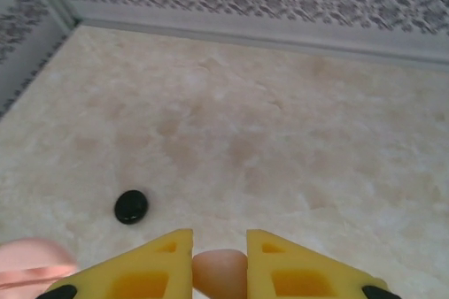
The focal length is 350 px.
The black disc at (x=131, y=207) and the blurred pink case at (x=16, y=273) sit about 32.8 centimetres from each other.
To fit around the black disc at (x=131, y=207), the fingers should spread 4.7 centimetres.
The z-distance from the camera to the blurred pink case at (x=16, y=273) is 15.8 centimetres.
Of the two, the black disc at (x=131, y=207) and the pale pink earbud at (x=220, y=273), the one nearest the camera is the pale pink earbud.
